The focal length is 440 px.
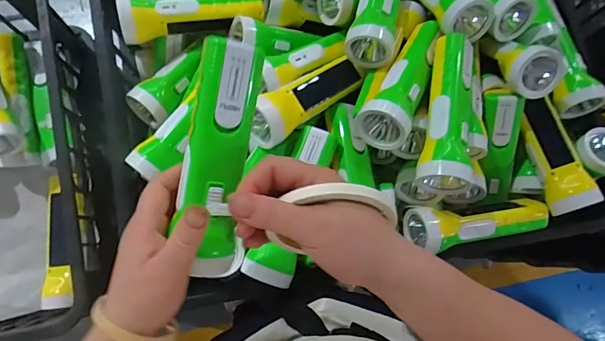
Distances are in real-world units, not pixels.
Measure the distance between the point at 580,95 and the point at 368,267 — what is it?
410 mm

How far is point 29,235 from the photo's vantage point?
0.595 meters

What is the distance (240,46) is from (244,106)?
0.042m

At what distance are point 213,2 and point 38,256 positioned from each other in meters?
0.407

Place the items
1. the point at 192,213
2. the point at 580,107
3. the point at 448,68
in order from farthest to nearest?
the point at 580,107 > the point at 448,68 > the point at 192,213

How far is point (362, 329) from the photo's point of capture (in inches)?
14.83

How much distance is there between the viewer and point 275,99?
17.99 inches

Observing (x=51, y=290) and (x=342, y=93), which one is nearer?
(x=342, y=93)

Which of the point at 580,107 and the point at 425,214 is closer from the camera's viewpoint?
the point at 425,214

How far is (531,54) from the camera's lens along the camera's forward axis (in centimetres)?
45.9

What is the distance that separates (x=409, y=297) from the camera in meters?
0.291

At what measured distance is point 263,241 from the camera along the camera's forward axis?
32.5 cm

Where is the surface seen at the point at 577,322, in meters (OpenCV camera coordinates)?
(1.016, 0.563, 1.609)

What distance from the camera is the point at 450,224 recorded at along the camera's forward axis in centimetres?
48.4

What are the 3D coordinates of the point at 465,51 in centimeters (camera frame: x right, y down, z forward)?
(17.8, -13.0, 47.5)

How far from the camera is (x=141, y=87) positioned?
0.524 metres

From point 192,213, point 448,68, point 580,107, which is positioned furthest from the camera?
point 580,107

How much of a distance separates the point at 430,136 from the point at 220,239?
9.34 inches

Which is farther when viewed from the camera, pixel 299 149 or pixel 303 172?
pixel 299 149

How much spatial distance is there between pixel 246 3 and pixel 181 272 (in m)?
0.368

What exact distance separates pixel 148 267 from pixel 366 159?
27.9 centimetres

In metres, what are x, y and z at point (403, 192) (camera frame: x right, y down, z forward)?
(0.118, 0.026, 0.508)

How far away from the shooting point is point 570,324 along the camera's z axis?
1.601 meters
